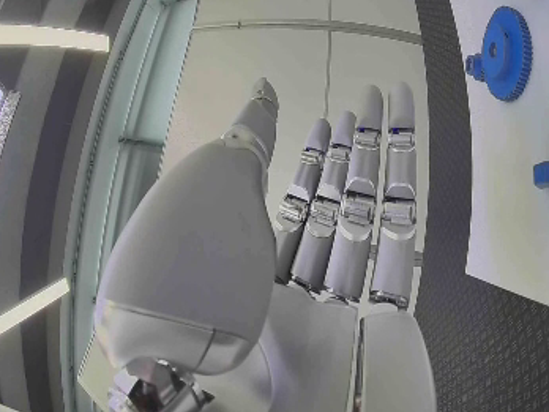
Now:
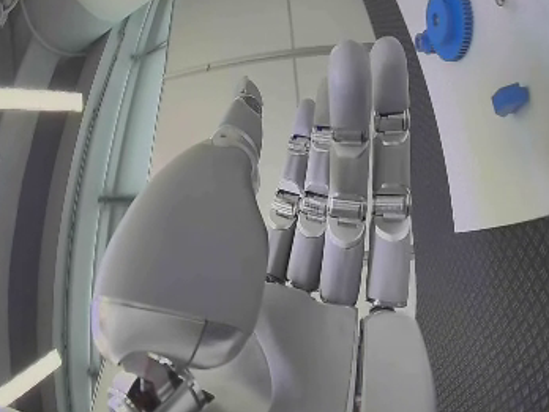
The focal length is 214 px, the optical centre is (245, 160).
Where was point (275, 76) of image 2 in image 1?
[308, 46]
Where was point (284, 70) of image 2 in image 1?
[318, 41]
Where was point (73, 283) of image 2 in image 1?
[86, 219]
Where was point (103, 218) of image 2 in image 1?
[121, 159]
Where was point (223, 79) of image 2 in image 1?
[254, 39]
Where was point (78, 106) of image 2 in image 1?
[104, 47]
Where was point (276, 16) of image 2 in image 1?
out of view
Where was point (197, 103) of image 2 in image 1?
[225, 59]
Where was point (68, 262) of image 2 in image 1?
[83, 199]
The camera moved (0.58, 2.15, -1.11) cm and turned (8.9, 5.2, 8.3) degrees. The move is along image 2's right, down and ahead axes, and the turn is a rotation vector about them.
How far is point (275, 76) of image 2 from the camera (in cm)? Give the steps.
Same point in image 1: (308, 46)
Lens distortion: too large to triangulate
Estimated depth ≈ 110.1 cm
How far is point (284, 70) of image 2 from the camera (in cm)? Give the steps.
Same point in image 1: (318, 41)
Lens distortion: too large to triangulate
Estimated depth ≈ 109.0 cm
